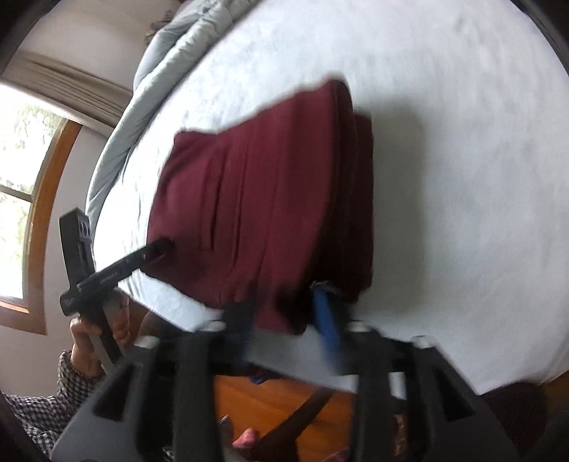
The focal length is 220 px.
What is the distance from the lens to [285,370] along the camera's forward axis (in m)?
0.195

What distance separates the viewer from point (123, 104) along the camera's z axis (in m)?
0.930

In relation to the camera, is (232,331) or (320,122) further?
(320,122)

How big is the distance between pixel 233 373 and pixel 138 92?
1010 mm

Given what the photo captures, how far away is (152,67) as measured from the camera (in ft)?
2.273

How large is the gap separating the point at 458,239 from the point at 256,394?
2.922 feet

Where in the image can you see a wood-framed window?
(32,185)

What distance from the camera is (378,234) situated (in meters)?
0.167

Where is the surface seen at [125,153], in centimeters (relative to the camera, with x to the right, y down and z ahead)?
(-62.8, -31.2, 64.3)

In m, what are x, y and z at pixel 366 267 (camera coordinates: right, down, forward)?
(0.064, 0.027, 0.163)

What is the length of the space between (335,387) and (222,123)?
0.431 meters

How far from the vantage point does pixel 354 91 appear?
214 mm

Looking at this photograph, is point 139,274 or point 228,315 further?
point 139,274

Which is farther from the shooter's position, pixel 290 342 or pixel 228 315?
pixel 290 342

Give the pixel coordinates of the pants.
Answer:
(267, 198)

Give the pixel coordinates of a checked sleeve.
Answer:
[49, 405]

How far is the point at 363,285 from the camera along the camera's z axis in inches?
6.40

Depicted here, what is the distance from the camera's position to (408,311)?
0.141 meters

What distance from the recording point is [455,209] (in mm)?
134

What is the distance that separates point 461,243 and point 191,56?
95.6 centimetres
